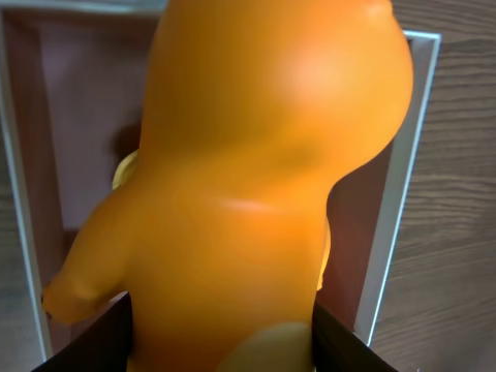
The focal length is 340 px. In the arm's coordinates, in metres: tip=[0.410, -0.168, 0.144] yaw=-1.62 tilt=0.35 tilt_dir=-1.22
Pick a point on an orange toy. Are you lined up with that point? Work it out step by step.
Orange toy: pixel (280, 79)
Going straight down, the gripper lands at: (150, 170)
Offset right in the image ~ 0.004 m
Offset up in the image ~ 0.061 m
Image right, in the arm's axes = (cos(yaw), sin(yaw)) = (cos(-1.62), sin(-1.62)) = (-0.049, -0.999)
Image up, in the arm's axes = (-sin(yaw), cos(yaw)) = (0.999, -0.049)
Move = offset right * image right + offset up * image up = 0.004 * (-0.049, -0.999) + 0.061 * (0.999, -0.049) = (0.061, -0.007) m
New position = tip + move = (0.410, -0.168) + (0.061, -0.007) = (0.471, -0.175) m
Length of the move = sqrt(0.061**2 + (-0.007)**2) = 0.061 m
Lined up (within 0.02 m)? 0.061 >= 0.02, so no
